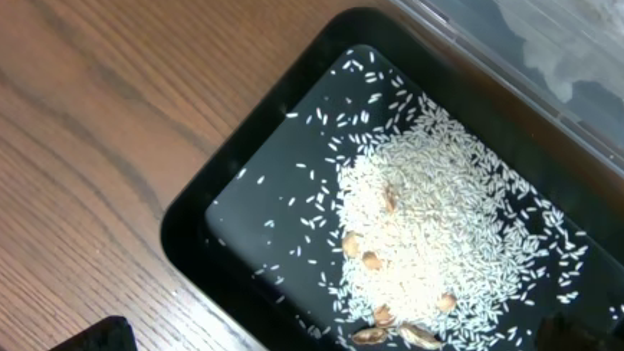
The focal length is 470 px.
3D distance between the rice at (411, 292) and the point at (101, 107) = 9.4 inches.
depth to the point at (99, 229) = 12.4 inches.
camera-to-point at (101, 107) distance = 12.5 inches.
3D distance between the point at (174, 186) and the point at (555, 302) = 10.2 inches.
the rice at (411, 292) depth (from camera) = 11.6 inches.
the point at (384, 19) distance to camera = 11.3 inches.
